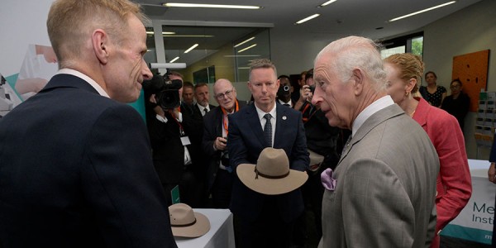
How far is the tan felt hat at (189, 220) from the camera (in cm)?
148.7
